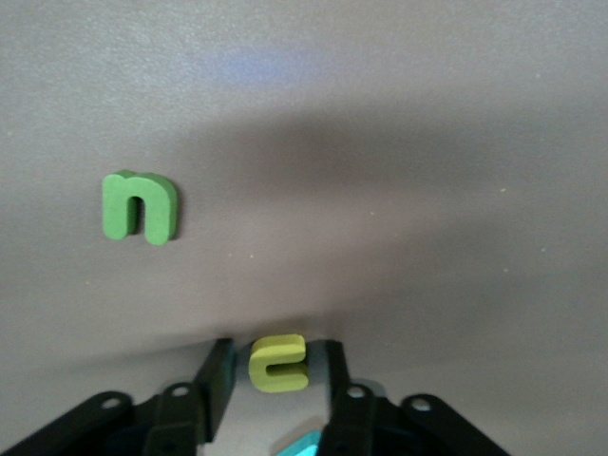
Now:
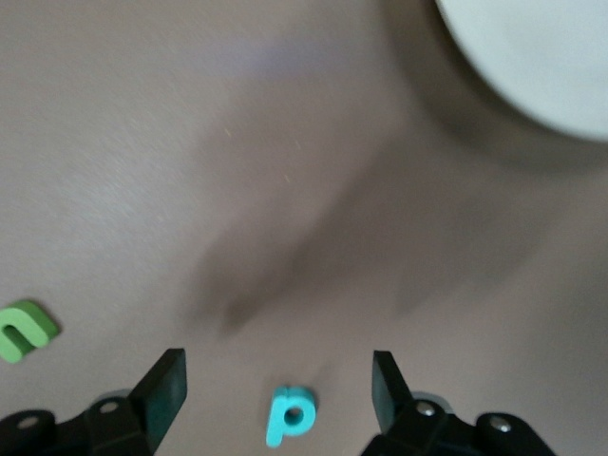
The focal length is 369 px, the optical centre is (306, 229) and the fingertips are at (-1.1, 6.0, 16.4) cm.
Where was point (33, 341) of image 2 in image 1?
[150, 234]
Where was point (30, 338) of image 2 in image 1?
[149, 228]
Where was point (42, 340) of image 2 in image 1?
[158, 237]
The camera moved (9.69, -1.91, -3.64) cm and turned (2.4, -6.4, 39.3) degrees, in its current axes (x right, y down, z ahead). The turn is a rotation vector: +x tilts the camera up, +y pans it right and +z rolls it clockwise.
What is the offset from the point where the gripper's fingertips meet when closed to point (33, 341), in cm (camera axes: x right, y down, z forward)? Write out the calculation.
In image 1: (150, 234)
Lens distortion: small
With the camera's turn undone = (150, 234) rotated by (-2.4, 6.4, -39.3) degrees = (235, 329)
Shift in x = 235 − 33 = 202 px
Pixels from centre = 235 − 306 = -71 px
Depth = (focal length × move right − pixels from centre × move ahead) / shift = (369 × 9.69 − (-71) × (-3.64)) / 202 = (3575.61 − 258.44) / 202 = 3317.17 / 202 = 16.4 cm
Right of the camera ≈ -12.3 cm
Down from the camera ≈ 5.0 cm
From the fingertips = (right, down, depth) − fingertips = (-12.3, 5.0, 16.4) − (-1.1, 6.0, 16.4) = (-11.2, -1.0, 0.0) cm
Between the fingers? no
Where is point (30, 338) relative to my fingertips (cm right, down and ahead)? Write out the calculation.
In image 1: (149, 228)
Lens distortion: small
With the camera's turn undone = (149, 228) rotated by (-2.4, 6.4, -39.3) degrees = (230, 325)
Shift in x = 230 − 30 = 200 px
Pixels from centre = 230 − 306 = -76 px
Depth = (focal length × move right − pixels from centre × move ahead) / shift = (369 × 9.69 − (-76) × (-3.64)) / 200 = (3575.61 − 276.64) / 200 = 3298.97 / 200 = 16.5 cm
Right of the camera ≈ -12.5 cm
Down from the camera ≈ 5.0 cm
From the fingertips = (right, down, depth) − fingertips = (-12.5, 5.0, 16.5) − (-1.1, 6.0, 16.4) = (-11.4, -1.0, 0.1) cm
Between the fingers? no
